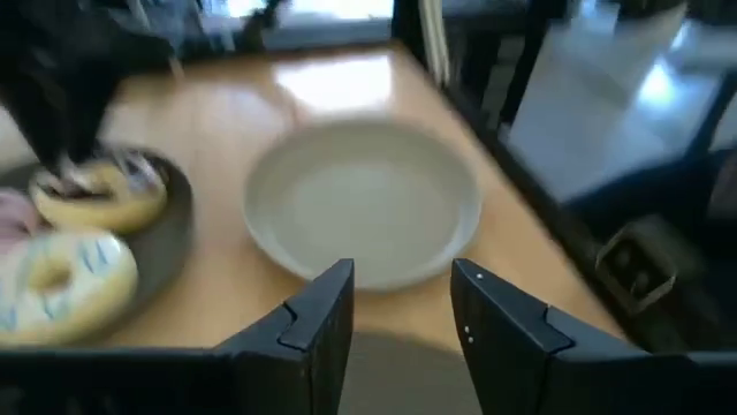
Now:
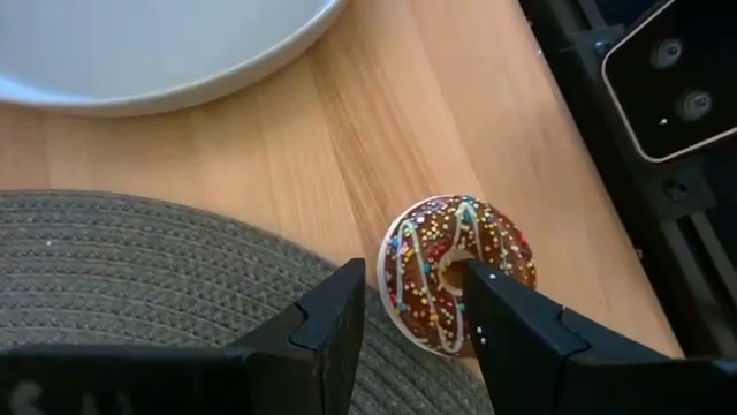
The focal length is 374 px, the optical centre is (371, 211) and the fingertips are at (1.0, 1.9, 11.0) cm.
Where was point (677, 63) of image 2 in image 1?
[631, 264]
